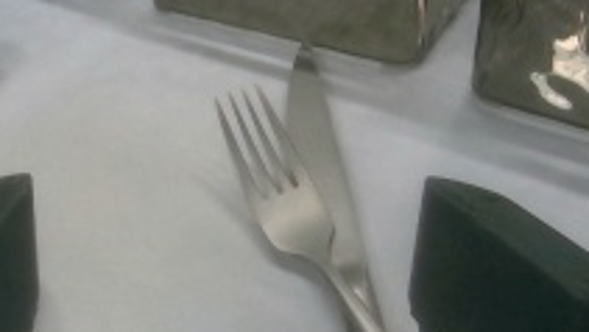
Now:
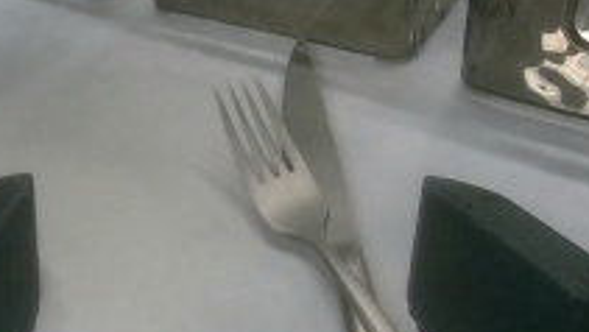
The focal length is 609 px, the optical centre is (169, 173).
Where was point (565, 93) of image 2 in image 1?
[578, 105]
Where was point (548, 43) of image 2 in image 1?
[561, 51]
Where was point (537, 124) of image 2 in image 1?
[549, 135]
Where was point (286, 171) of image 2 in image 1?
[289, 187]
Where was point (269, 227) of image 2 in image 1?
[271, 244]
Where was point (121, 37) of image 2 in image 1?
[120, 38]
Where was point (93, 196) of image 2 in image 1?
[92, 209]
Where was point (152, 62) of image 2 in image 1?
[151, 66]
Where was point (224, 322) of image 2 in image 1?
out of view
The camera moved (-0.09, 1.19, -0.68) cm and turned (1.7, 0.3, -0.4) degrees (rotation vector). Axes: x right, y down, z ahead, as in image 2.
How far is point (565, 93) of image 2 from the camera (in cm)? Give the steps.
In image 1: (578, 105)
Lens distortion: small
Without the rotation = (578, 105) rotated by (-1.7, -0.3, 0.4) degrees = (573, 126)
Disparity in y = 126 - 93 = 33 px
Pixels from centre = 126 - 173 = -47 px
Depth = (focal length * move down - pixels from centre * move ahead) / disparity = (609 * 1.19 - (-47) * (-0.68)) / 33 = (724.71 - 31.96) / 33 = 692.75 / 33 = 21.0 cm
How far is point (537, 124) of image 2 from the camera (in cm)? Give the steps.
In image 1: (549, 135)
Lens distortion: small
Without the rotation = (549, 135) rotated by (-1.7, -0.3, 0.4) degrees = (544, 156)
Disparity in y = 156 - 124 = 32 px
Pixels from centre = 156 - 173 = -17 px
Depth = (focal length * move down - pixels from centre * move ahead) / disparity = (609 * 1.19 - (-17) * (-0.68)) / 32 = (724.71 - 11.56) / 32 = 713.15 / 32 = 22.3 cm
